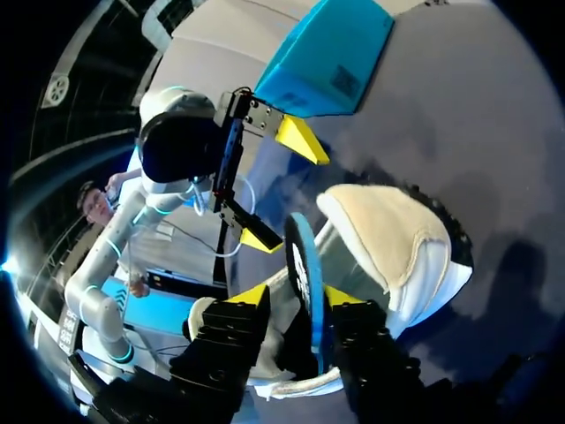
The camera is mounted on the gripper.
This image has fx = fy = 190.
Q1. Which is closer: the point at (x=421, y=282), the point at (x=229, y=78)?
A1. The point at (x=421, y=282)

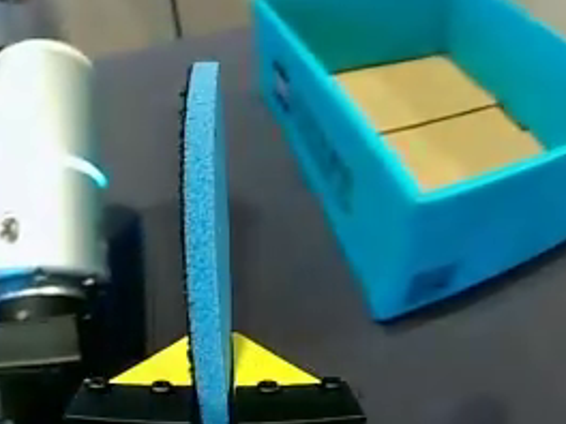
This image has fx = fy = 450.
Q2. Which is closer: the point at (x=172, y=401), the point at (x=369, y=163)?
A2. The point at (x=172, y=401)

